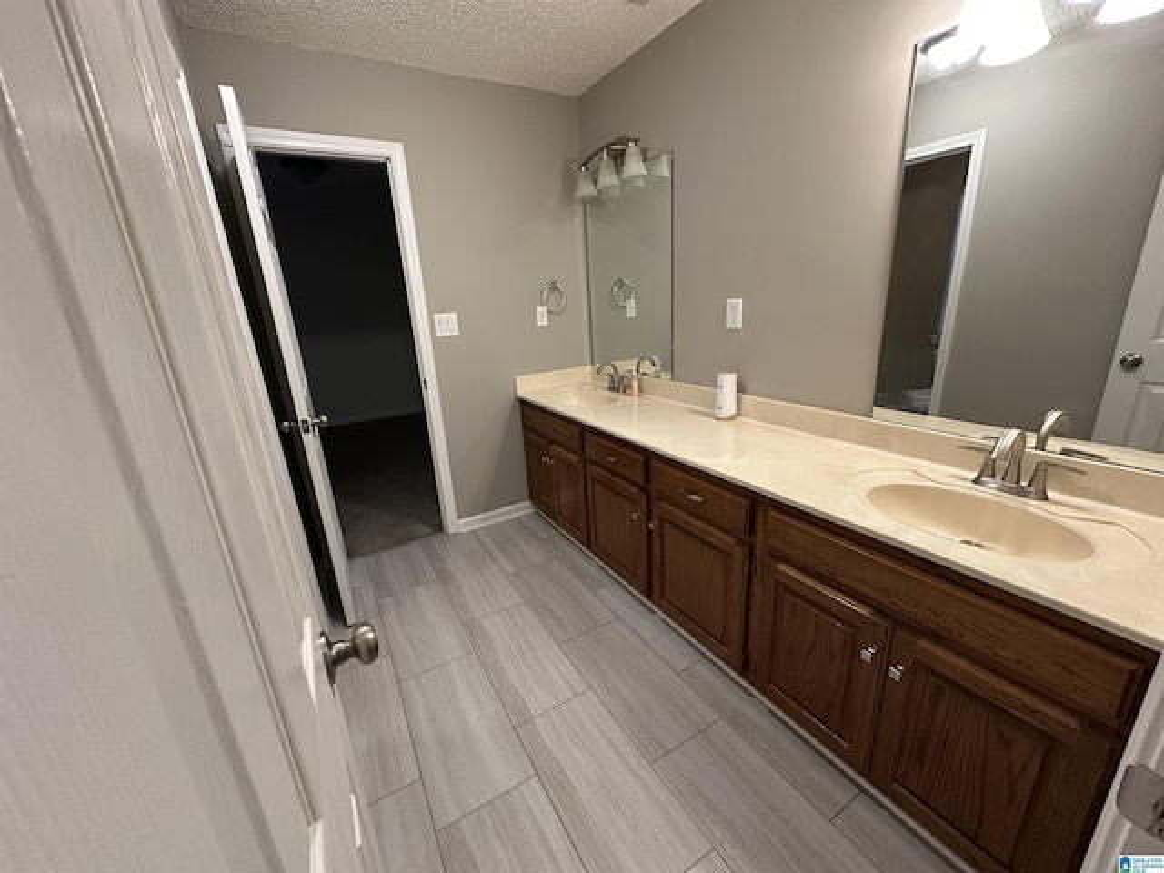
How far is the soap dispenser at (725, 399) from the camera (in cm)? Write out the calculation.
Edge pixels: (726, 373), (725, 419)
Physical span ≈ 20.5 cm
Span in the image = √((726 − 725)² + (419 − 373)²) = 46 px
Focal length ≈ 470 px
Depth = focal length × physical span ÷ span in the image = 470 × 20.5 ÷ 46 = 209.5 cm
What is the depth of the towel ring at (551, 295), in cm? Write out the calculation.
Edge pixels: (553, 279), (553, 315)
Physical span ≈ 22.2 cm
Span in the image = 315 − 279 = 36 px
Depth = focal length × physical span ÷ span in the image = 470 × 22.2 ÷ 36 = 289.8 cm
